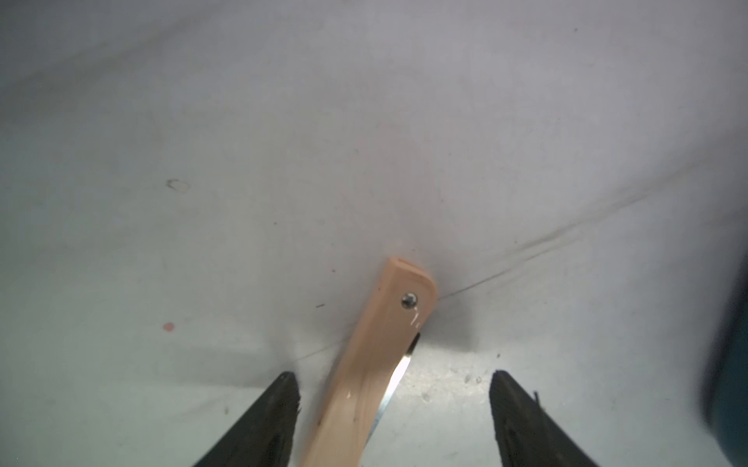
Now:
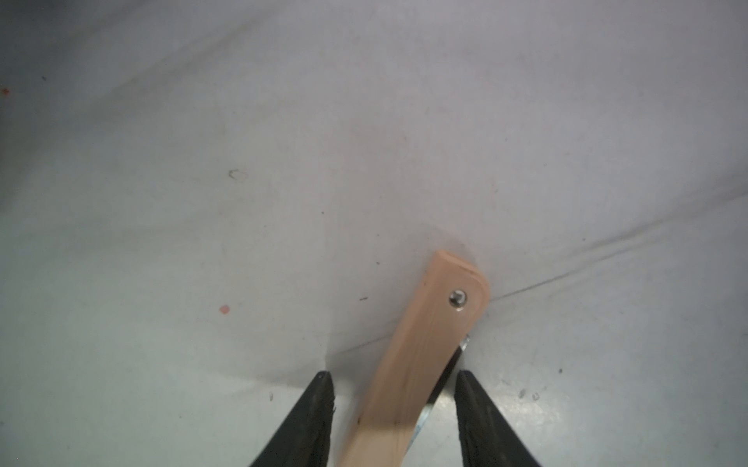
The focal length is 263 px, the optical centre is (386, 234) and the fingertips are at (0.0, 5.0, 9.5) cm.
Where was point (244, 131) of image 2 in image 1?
[182, 139]
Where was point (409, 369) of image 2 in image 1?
[366, 368]
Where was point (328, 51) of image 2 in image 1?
[272, 62]
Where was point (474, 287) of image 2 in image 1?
[423, 290]
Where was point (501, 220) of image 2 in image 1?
[446, 227]
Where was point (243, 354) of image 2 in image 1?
[193, 371]
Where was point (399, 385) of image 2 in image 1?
[357, 385]
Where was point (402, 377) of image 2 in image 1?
[359, 377]
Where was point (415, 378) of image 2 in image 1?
[372, 376]
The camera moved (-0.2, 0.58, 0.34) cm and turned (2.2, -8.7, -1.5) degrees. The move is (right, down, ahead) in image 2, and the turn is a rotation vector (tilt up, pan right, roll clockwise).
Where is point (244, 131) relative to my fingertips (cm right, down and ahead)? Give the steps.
Same point in image 1: (182, 139)
Lens distortion: small
Corrected for the turn = (182, 139) rotated by (-2.2, 8.7, 1.5) degrees = (244, 154)
Shift in y = 154 - 131 = 23 px
Pixels from centre = 154 - 234 = -80 px
Depth = (focal length · move down - pixels from centre · move ahead) / shift = (263 · 0.58 - (-80) · 0.34) / 23 = (152.54 - (-27.2)) / 23 = 179.74 / 23 = 7.8 cm
Right of the camera ≈ -4.3 cm
Down from the camera ≈ -2.9 cm
From the fingertips = (right, down, depth) - fingertips = (-4.3, -2.9, 7.8) - (0.0, 5.0, 9.5) = (-4.3, -7.9, -1.7) cm
Would closing now pinch that exact spot? no
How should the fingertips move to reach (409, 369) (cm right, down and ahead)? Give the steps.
Same point in image 1: (366, 368)
Lens distortion: small
Corrected for the turn = (366, 368) rotated by (-2.2, 8.7, 1.5) degrees = (402, 381)
Shift in y = 381 - 369 = 12 px
Pixels from centre = 381 - 234 = 147 px
Depth = (focal length · move down - pixels from centre · move ahead) / shift = (263 · 0.58 - 147 · 0.34) / 12 = (152.54 - 49.98) / 12 = 102.56 / 12 = 8.5 cm
Right of the camera ≈ 0.7 cm
Down from the camera ≈ 4.1 cm
From the fingertips = (right, down, depth) - fingertips = (0.7, 4.1, 8.5) - (0.0, 5.0, 9.5) = (0.7, -0.9, -1.0) cm
Would closing now pinch that exact spot? maybe
